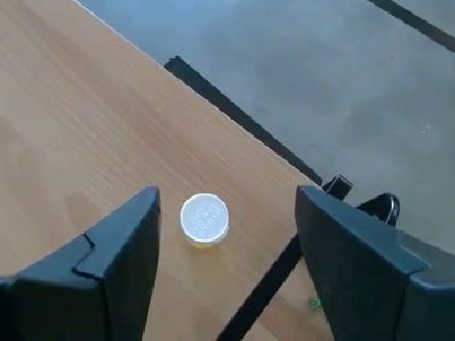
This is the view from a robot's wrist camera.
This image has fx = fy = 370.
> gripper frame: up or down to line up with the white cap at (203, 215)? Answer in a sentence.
In gripper coordinates, the vertical direction toward the white cap at (203, 215) is down.
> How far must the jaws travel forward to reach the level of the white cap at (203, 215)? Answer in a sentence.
For the fingertips to be even with the white cap at (203, 215), the arm must advance 74 millimetres.
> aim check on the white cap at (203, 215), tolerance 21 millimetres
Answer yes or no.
No.
